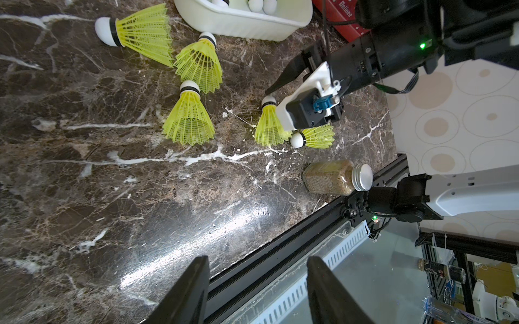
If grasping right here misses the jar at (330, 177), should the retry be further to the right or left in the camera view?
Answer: Right.
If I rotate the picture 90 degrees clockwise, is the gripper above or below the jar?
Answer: Above.
